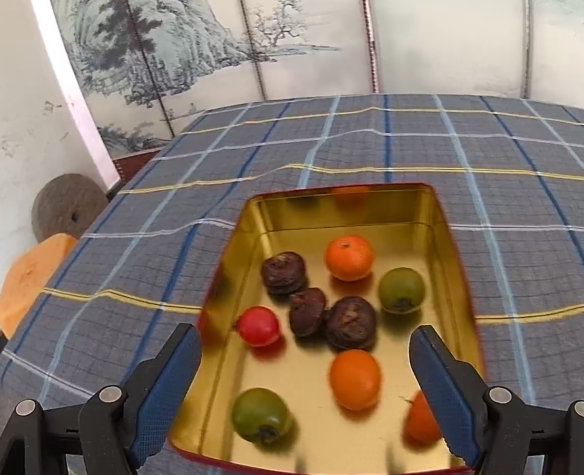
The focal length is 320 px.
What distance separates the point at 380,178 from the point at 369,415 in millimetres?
277

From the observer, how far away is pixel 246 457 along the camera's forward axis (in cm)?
17.8

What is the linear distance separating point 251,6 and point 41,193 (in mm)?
1264

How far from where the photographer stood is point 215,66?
1163 millimetres

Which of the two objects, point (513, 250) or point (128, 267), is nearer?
point (513, 250)

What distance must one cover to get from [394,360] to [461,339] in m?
0.05

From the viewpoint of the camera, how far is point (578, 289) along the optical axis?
20.0cm

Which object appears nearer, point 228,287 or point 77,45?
point 228,287

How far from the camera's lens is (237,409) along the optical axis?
17.2 cm

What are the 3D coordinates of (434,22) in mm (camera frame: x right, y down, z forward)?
(403, -619, 714)

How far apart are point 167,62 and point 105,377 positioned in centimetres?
133.7

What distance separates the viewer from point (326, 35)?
34.81 inches

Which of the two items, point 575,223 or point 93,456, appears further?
point 575,223

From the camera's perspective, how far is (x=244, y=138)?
55.8cm

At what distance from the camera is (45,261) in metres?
0.71

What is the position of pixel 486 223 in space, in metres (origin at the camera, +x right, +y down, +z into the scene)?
(0.198, -0.014, 0.288)

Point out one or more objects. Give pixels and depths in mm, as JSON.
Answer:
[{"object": "gold tin", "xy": [452, 252], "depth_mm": 217}, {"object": "blue-grey checked cloth", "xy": [538, 211], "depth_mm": 283}]

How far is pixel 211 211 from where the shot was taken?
376 mm
